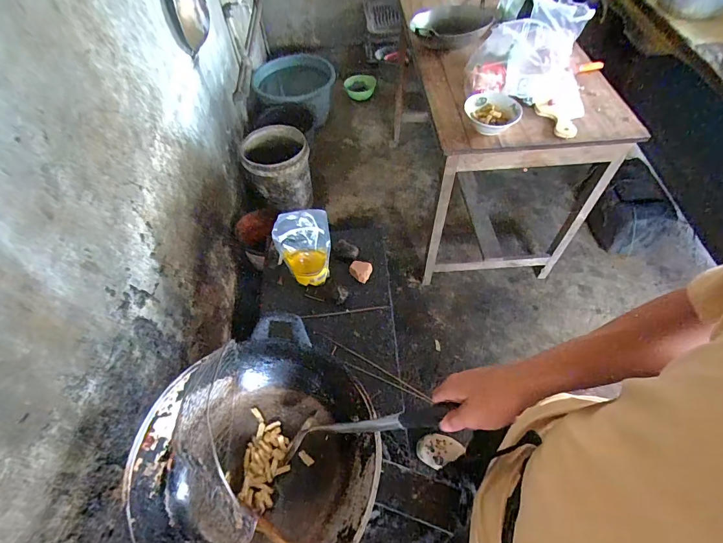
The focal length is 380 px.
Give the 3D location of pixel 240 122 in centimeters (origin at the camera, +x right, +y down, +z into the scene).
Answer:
(-65.6, -80.6, 208.5)

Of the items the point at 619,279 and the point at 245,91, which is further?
the point at 245,91

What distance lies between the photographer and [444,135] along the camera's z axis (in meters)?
1.124

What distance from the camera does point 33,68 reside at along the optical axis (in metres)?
0.719

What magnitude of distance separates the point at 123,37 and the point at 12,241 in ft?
2.273

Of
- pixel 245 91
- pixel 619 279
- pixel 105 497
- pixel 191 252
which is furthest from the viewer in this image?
pixel 245 91

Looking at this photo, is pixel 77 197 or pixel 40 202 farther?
pixel 77 197

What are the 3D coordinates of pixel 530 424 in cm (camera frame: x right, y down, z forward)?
(22.9, 20.7, 52.1)

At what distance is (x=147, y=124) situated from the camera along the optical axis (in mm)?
1104

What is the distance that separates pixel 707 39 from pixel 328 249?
5.373 feet

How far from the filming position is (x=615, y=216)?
5.742 ft

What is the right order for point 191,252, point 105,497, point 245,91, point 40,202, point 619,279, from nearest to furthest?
1. point 40,202
2. point 105,497
3. point 191,252
4. point 619,279
5. point 245,91

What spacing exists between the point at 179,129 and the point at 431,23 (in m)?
0.961

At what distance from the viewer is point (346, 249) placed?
1.221 meters

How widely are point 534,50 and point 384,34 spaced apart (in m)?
1.623

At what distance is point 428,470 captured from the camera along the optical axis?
85.6cm

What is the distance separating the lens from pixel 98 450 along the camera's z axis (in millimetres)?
780

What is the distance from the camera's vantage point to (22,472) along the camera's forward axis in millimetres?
613

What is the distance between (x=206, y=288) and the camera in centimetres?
142.8

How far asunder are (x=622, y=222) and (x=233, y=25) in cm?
218.4

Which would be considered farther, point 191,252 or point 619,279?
point 619,279

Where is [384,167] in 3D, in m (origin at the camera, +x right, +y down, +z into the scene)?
(0.133, -0.591, 2.187)

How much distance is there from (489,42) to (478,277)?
3.157 ft
